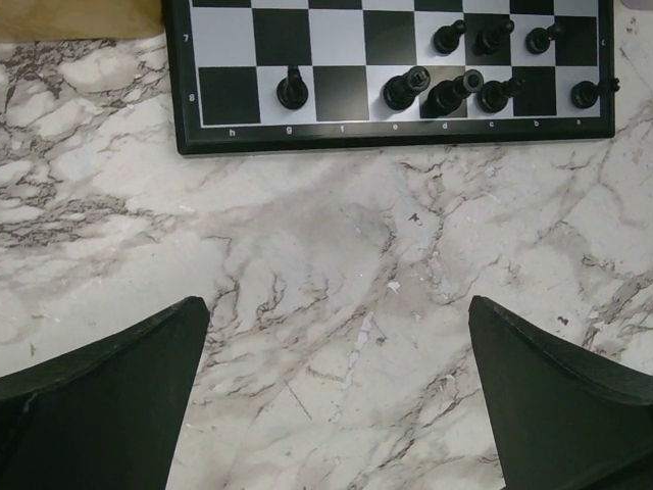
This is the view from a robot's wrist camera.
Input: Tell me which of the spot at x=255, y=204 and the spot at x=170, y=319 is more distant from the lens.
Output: I think the spot at x=255, y=204.
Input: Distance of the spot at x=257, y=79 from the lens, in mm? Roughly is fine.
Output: Maybe 252 mm.
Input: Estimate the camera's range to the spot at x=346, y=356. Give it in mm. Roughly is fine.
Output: 288 mm.
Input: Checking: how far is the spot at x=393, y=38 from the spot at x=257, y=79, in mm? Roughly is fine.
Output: About 84 mm, straight-line.
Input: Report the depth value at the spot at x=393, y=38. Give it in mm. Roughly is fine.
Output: It's about 260 mm away.
